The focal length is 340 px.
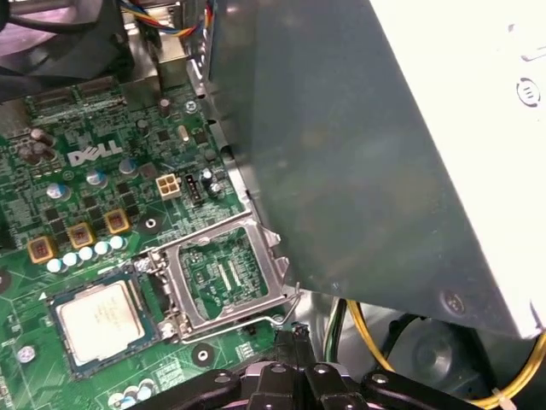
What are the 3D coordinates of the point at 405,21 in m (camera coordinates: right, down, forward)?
(0.025, -0.036, 0.064)

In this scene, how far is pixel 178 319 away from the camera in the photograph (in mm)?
177

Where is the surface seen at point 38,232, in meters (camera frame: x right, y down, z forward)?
(-0.118, 0.012, 0.168)

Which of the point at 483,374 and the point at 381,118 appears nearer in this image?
the point at 381,118

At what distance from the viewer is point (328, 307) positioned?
0.678ft

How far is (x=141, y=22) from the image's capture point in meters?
0.154

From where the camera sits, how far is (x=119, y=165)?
6.90 inches

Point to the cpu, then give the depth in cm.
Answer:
(101, 320), 16.4 cm

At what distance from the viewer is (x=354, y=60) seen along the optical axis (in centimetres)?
7.3

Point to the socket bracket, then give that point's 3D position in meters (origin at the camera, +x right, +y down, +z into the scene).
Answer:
(226, 277), at (-0.026, 0.038, 0.188)

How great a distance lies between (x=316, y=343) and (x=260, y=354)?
1.49 inches

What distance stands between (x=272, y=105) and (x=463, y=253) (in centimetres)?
8.4

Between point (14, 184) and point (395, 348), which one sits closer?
point (14, 184)

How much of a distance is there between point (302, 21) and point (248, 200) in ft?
0.418

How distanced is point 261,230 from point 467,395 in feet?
0.594

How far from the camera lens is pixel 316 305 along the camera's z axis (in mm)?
206

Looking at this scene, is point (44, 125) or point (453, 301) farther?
point (44, 125)

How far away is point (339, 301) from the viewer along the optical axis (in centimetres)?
18.8

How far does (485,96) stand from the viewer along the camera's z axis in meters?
0.065
